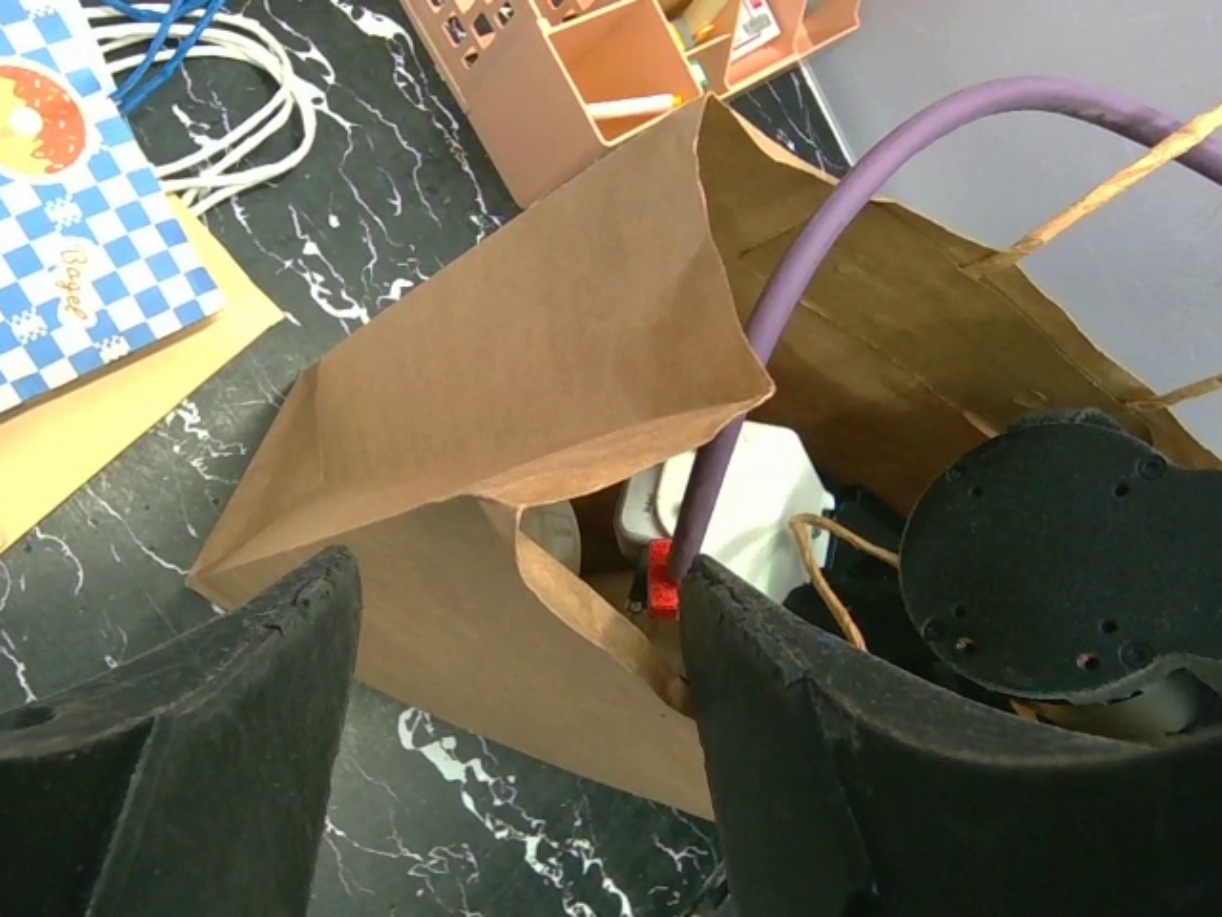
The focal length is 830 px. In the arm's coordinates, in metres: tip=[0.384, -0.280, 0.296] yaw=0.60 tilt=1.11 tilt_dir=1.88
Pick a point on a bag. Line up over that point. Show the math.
Bag: pixel (558, 367)
Where the gripper would land: (480, 567)
Gap right in the image ~ 0.025 m
Gap up in the image ~ 0.047 m
Image right, in the arm's axes = (cos(yaw), sin(yaw)) = (cos(0.60), sin(0.60)) = (0.825, 0.565)
Image up, in the arm's axes = (-sin(yaw), cos(yaw)) = (-0.565, 0.825)
Move = gap right * image right + gap up * image up = 0.025 * (0.825, 0.565) + 0.047 * (-0.565, 0.825) = (-0.006, 0.053) m
New position = tip + move = (0.384, -0.280) + (-0.006, 0.053) = (0.378, -0.227) m
Length of the move = sqrt((-0.006)**2 + 0.053**2) = 0.053 m
Lined up before moving (within 0.02 m)? 0.053 >= 0.02, so no
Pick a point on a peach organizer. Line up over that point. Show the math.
Peach organizer: pixel (535, 56)
Where the gripper would land: (480, 567)
Gap right in the image ~ 0.121 m
Gap up in the image ~ 0.265 m
Image right, in the arm's axes = (cos(yaw), sin(yaw)) = (cos(0.60), sin(0.60)) = (0.825, 0.565)
Image up, in the arm's axes = (-sin(yaw), cos(yaw)) = (-0.565, 0.825)
Move = gap right * image right + gap up * image up = 0.121 * (0.825, 0.565) + 0.265 * (-0.565, 0.825) = (-0.050, 0.287) m
New position = tip + move = (0.384, -0.280) + (-0.050, 0.287) = (0.334, 0.007) m
Length of the move = sqrt((-0.050)**2 + 0.287**2) = 0.291 m
Lined up before moving (within 0.02 m)? 0.291 >= 0.02, so no
